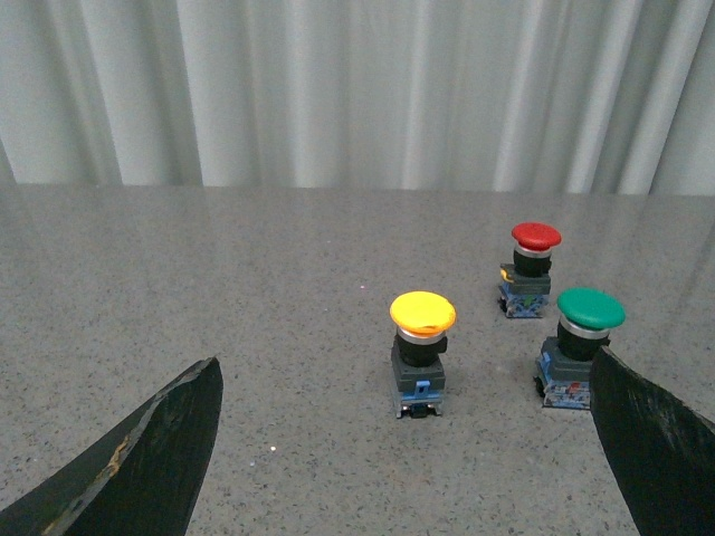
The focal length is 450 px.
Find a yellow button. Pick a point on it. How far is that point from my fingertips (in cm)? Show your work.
Where the fingertips would meet: pixel (396, 368), depth ~ 10.2 cm
Yellow button: pixel (422, 313), depth ~ 26.1 cm
Forward = object depth - fingertip depth = 26.1 - 10.2 = 15.9 cm
Right of the fingertips ~ 2.9 cm
Down from the fingertips ~ 0.1 cm
Total distance = sqrt(forward**2 + right**2 + down**2) = sqrt(15.9**2 + 2.9**2 + 0.1**2) = 16.2 cm
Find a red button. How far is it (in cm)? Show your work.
Pixel: (537, 237)
Edges: (514, 236), (561, 236)
Span in pixels = 561 - 514 = 47 px
Actual span ~ 3.6 cm
Distance = focal length * actual span / span in pixels = 450 * 3.6 / 47 = 34.5 cm
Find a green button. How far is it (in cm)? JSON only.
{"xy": [589, 307], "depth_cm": 26.5}
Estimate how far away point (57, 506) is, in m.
0.059
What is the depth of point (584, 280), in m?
0.443
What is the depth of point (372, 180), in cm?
69.2
